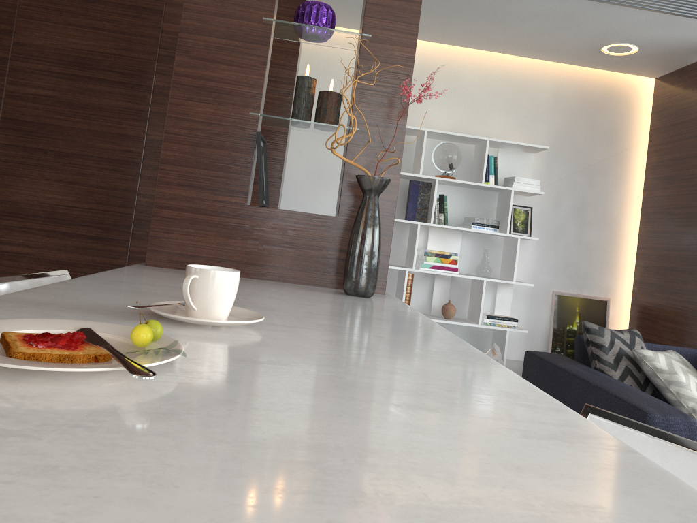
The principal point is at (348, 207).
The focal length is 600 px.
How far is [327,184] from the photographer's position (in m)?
4.82

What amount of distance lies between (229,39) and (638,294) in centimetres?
420

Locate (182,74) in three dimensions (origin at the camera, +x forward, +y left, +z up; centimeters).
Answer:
(181, 50, 40)

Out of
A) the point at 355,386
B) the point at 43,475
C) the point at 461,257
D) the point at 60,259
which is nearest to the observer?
the point at 43,475

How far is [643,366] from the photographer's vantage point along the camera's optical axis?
8.25 feet

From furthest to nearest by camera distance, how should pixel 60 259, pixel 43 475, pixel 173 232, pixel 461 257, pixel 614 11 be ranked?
pixel 461 257, pixel 614 11, pixel 60 259, pixel 173 232, pixel 43 475

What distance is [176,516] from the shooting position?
33 centimetres

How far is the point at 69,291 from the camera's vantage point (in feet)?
3.58

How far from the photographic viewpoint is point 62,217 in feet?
9.71

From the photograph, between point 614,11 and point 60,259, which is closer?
point 60,259

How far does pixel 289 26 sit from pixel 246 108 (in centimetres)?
29

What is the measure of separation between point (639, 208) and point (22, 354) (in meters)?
5.29

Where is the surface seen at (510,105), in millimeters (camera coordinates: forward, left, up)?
(4988, -1341, 845)

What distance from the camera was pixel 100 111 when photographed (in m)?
2.99

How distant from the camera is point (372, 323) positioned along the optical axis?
118 centimetres

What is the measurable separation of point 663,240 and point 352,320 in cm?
416

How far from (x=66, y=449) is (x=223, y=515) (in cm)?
13

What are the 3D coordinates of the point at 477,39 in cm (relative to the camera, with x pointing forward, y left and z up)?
(462, -99, 129)

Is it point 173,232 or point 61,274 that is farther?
point 173,232

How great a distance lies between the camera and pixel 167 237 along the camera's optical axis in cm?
179

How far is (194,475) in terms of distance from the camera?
1.25 feet

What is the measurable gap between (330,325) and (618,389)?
1.53m

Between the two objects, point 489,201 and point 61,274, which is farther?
point 489,201
